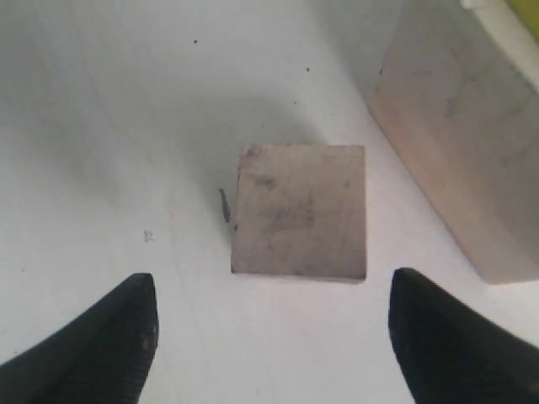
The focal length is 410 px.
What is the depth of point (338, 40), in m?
0.18
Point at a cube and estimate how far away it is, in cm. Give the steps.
Pixel: (301, 210)
Opposite edges: (298, 276), (301, 145)
Apparent size = sqrt((301 - 298)**2 + (276 - 145)**2) = 131 px
Real size ~ 3.9 cm
Distance from the camera = focal length * real size / apparent size = 410 * 3.9 / 131 = 12.2 cm
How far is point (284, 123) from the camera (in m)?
0.17
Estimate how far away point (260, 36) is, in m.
0.18
